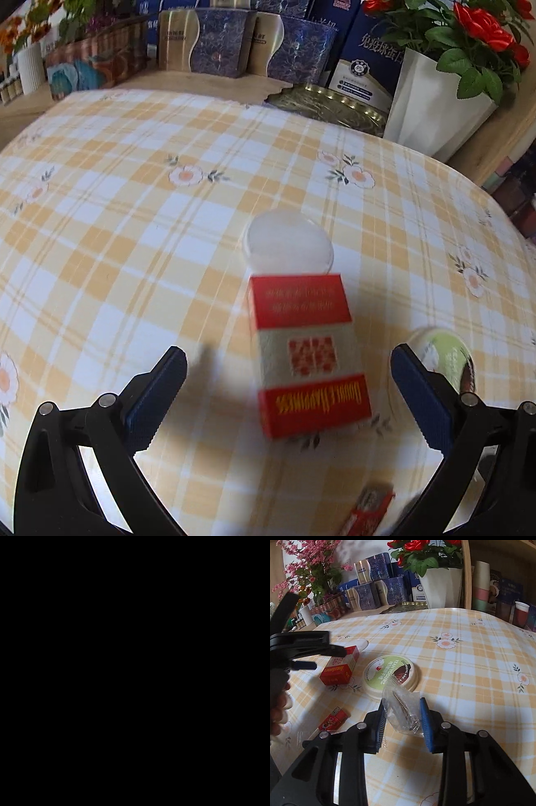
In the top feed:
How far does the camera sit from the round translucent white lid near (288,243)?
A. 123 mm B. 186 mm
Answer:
B.
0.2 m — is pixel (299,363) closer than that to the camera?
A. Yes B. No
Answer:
A.
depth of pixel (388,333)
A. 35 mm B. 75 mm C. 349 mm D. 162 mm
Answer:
D.
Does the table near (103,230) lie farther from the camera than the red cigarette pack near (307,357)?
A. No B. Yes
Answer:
B.
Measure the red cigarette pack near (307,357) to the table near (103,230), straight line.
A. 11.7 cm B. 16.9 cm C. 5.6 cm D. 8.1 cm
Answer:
B.
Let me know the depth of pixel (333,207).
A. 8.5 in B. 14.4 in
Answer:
A.
